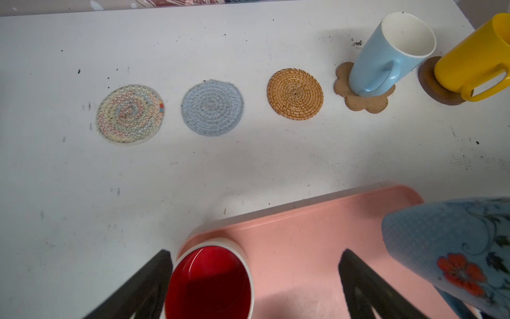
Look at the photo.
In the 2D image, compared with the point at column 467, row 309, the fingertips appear higher.
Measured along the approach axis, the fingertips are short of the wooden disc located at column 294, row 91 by 29.3 cm.
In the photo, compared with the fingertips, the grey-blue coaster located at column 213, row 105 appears higher.
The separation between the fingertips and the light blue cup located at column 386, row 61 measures 31.4 cm.
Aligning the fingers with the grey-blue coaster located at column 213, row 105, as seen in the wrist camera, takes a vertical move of 2.0 cm up.
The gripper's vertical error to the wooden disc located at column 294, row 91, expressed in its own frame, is 3.7 cm up.
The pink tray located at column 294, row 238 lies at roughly 26.1 cm from the camera.
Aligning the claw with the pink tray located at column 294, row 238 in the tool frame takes 6.0 cm to the right and 13.1 cm down.
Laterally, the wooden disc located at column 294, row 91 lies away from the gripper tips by 7.9 cm to the right.
